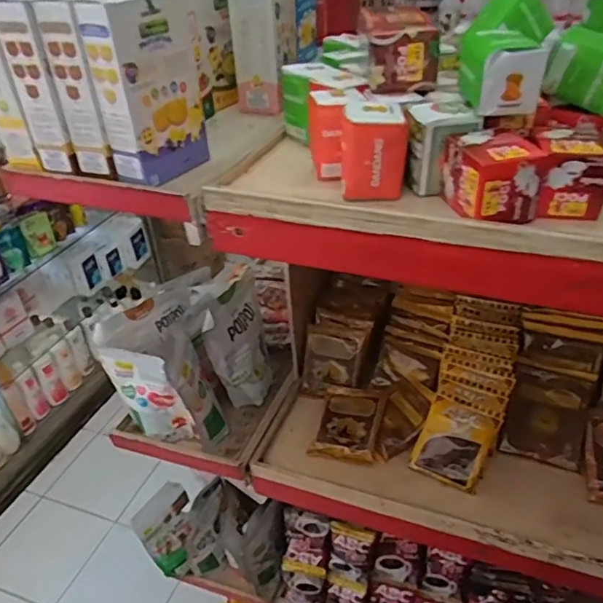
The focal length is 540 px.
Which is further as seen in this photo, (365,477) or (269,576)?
(269,576)

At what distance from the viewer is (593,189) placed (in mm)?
449

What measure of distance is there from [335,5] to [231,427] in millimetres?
614

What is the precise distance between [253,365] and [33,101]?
0.454 m

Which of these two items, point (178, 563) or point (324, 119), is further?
point (178, 563)

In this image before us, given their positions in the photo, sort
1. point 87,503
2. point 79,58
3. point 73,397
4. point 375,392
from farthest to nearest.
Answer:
point 73,397 > point 87,503 > point 375,392 > point 79,58

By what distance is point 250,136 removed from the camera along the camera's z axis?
0.688 meters

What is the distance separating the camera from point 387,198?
0.508m

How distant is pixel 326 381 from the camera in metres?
0.859

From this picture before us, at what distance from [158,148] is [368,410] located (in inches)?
18.21

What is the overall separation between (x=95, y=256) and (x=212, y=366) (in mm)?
1583

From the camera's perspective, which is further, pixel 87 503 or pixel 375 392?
pixel 87 503

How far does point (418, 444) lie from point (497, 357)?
0.173 metres

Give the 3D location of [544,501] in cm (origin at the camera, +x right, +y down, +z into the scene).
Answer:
(31.9, 26.3, 69.1)

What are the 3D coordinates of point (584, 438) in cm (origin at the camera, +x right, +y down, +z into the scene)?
(38.9, 18.8, 73.0)

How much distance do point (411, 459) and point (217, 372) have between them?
1.006 ft

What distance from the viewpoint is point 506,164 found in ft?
1.415

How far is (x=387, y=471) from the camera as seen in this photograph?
73.7cm

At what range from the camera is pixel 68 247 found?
6.977 ft

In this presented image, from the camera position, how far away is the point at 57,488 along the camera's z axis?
73.79 inches

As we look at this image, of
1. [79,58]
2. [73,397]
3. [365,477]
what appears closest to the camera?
[79,58]

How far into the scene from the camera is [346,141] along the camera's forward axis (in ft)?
1.604

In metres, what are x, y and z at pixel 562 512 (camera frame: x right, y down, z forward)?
(0.337, 0.273, 0.678)
